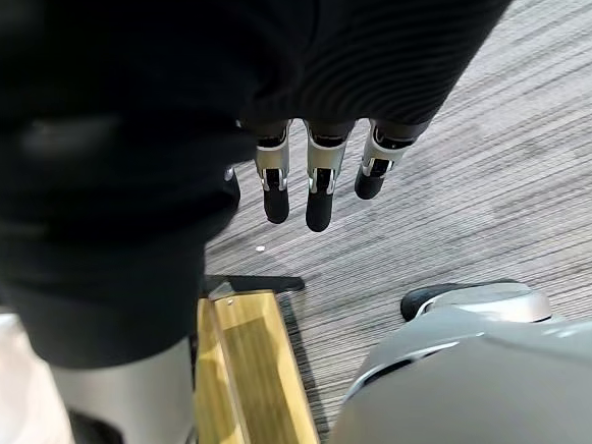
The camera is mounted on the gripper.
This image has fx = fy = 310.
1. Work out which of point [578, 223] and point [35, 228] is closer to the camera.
Point [35, 228]
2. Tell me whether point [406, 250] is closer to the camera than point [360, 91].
Nope
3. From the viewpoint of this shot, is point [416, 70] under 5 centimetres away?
Nope
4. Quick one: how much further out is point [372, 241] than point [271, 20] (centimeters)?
51.5 centimetres
